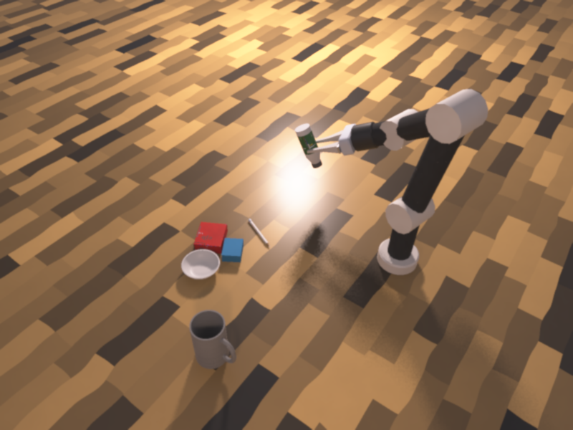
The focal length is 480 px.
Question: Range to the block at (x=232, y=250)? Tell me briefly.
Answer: That's 1.25 meters.

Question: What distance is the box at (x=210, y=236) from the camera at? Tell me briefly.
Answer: 1.28 meters or so.

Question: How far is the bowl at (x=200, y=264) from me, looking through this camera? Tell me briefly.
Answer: About 1.24 meters.

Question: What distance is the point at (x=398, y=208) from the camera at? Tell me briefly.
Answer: 1.11 meters, roughly.

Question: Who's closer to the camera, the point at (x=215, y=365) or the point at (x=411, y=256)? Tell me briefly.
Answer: The point at (x=215, y=365) is nearer the lens.

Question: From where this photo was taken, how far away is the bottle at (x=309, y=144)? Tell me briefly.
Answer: About 1.32 meters.

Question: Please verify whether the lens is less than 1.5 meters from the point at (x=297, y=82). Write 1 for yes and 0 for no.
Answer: 0

